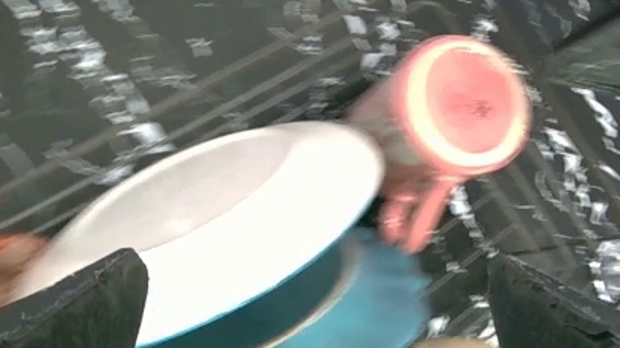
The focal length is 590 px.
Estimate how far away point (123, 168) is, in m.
0.425
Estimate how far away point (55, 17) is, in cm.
43.6
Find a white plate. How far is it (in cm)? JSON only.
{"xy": [235, 212], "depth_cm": 25.8}
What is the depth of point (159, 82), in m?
0.447
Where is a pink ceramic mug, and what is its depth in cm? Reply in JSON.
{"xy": [449, 118], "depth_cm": 34.6}
